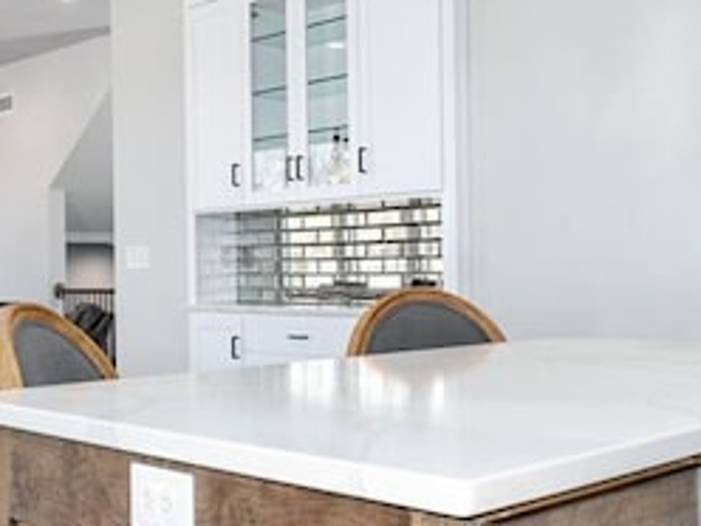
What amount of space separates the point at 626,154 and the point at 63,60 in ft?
20.8

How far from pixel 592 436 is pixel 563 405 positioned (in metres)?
0.21

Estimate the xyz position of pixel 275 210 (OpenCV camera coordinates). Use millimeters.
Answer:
(-335, -236, 4659)

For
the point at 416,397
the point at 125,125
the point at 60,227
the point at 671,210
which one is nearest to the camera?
the point at 416,397

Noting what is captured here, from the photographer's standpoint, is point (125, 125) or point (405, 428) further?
point (125, 125)

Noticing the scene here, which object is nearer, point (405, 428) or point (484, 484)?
point (484, 484)

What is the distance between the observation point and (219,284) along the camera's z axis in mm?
4853

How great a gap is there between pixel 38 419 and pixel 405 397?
0.46m

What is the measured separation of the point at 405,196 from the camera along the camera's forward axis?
3.85 meters

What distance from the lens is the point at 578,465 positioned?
0.91 meters

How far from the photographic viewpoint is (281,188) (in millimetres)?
4365

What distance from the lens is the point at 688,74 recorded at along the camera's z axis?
10.2 ft

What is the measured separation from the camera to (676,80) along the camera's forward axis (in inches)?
124

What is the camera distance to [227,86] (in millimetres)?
4600

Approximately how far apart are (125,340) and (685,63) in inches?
130

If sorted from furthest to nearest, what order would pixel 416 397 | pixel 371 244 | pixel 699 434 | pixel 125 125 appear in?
pixel 125 125, pixel 371 244, pixel 416 397, pixel 699 434

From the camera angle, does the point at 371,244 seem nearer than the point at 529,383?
No

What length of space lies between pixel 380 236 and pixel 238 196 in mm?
728

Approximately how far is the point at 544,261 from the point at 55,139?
19.9ft

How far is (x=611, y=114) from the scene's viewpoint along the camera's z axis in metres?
3.31

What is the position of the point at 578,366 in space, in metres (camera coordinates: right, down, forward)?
(0.38, 0.17, 1.68)

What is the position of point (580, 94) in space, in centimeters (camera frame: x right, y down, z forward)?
(77, -56, 340)

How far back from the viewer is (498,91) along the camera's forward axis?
3650mm
